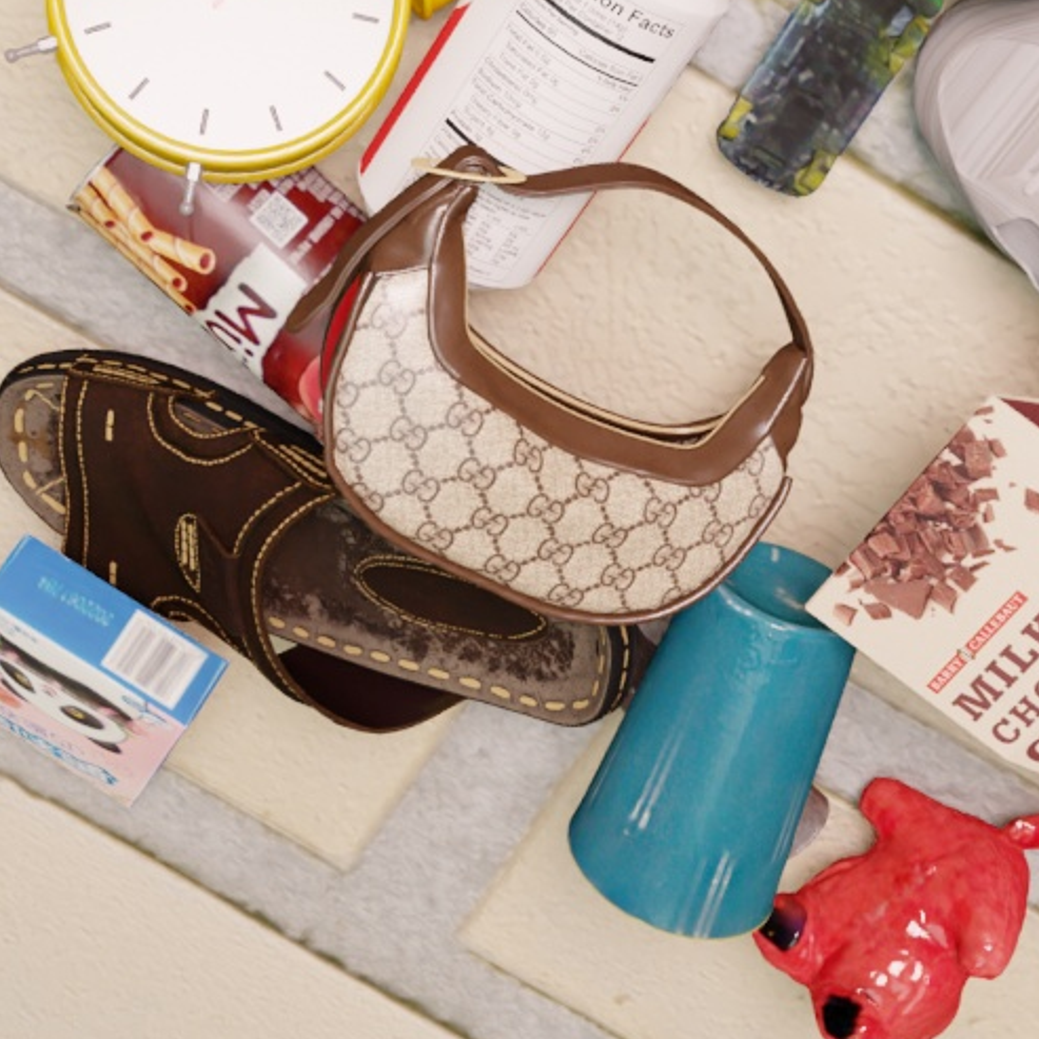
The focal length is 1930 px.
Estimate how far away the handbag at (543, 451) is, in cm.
60.7
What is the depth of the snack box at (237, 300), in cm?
66.1
